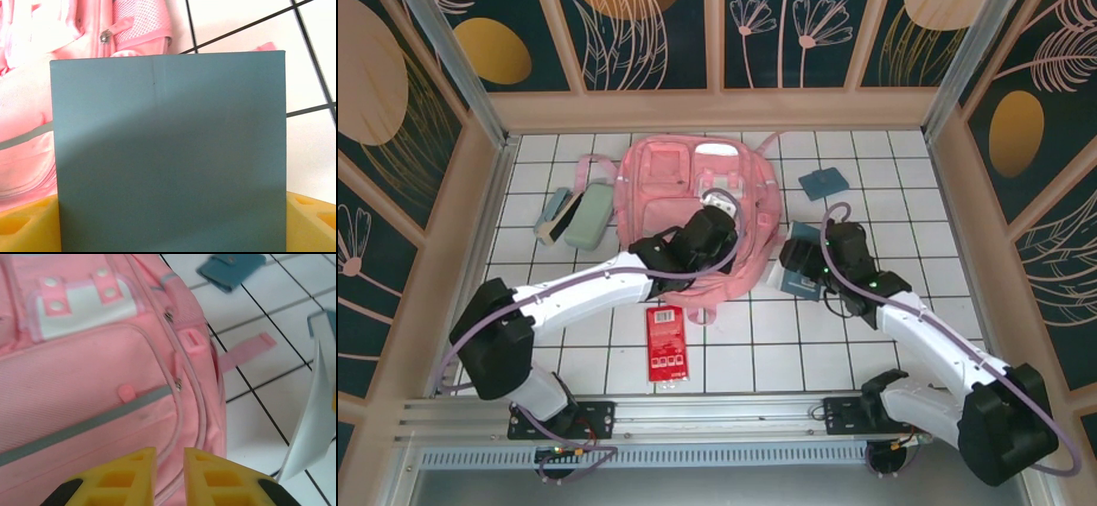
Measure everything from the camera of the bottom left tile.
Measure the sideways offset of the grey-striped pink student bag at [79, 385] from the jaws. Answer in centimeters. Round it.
left 8 cm
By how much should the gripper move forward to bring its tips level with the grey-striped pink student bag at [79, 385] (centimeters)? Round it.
10 cm
